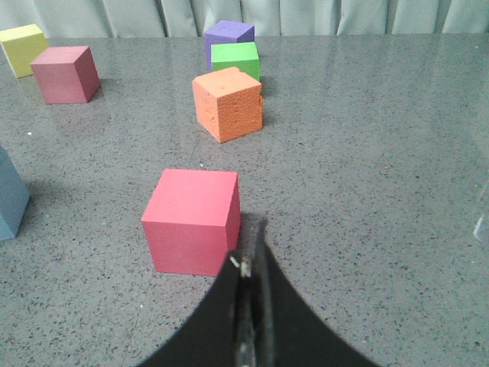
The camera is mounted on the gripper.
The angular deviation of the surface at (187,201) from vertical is 90 deg.
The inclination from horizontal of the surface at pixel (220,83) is 1 deg.
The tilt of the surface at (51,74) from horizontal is 89 deg.
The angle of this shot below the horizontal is 40 deg.
